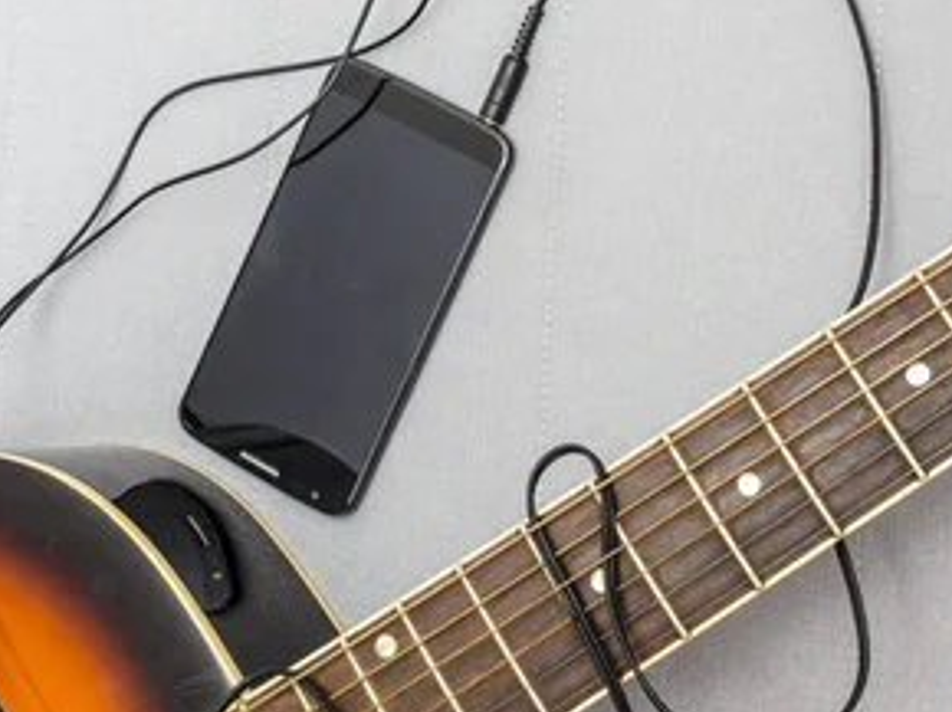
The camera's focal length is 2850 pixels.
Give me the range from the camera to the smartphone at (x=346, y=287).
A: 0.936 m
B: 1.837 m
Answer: A
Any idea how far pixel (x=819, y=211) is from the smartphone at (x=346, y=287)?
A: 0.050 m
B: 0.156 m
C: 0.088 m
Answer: B
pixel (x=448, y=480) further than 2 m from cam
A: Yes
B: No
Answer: B
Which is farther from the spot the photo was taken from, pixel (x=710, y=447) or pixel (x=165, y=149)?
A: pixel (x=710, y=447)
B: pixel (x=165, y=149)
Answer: B
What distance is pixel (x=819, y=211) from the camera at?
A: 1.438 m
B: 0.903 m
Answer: B
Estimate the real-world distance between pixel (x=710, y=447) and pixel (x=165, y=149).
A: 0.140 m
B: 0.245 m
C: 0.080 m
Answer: B
